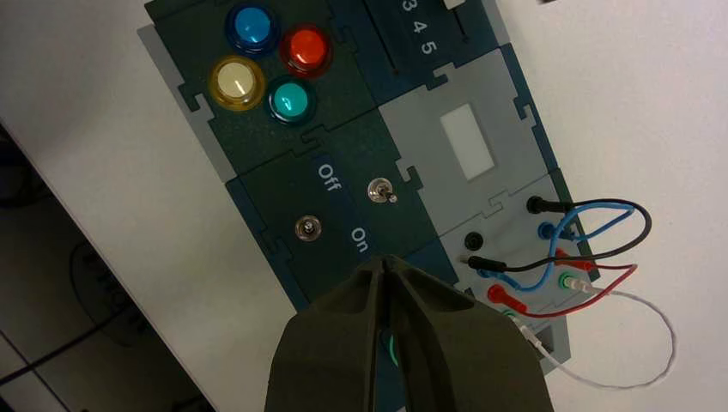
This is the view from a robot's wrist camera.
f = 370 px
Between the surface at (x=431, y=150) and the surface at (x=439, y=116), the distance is 0.9 in.
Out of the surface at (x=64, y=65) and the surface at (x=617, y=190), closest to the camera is the surface at (x=64, y=65).
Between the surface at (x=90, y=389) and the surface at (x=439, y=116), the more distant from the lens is the surface at (x=90, y=389).
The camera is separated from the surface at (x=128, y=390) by 18.3 in.
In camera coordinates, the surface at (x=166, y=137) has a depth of 11.5 in.
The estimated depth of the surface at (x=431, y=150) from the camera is 9.9 in.
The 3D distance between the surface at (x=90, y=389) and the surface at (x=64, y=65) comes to 14.1 in.
